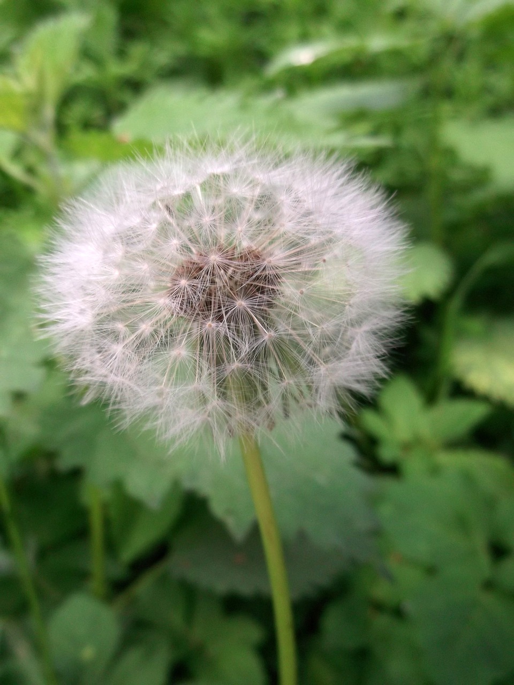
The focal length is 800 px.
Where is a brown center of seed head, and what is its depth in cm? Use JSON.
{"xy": [224, 284], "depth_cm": 10.1}
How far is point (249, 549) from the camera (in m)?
0.151
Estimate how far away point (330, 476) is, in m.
0.130
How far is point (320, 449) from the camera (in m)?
0.132
